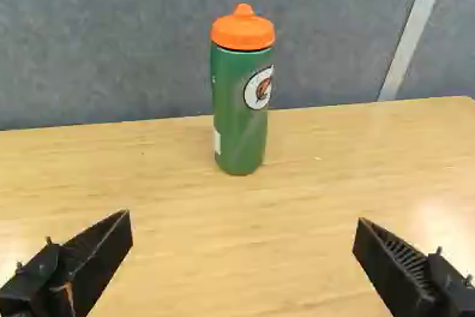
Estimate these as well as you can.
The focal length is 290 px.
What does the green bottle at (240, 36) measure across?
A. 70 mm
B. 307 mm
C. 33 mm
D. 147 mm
A.

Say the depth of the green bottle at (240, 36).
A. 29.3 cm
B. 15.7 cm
A.

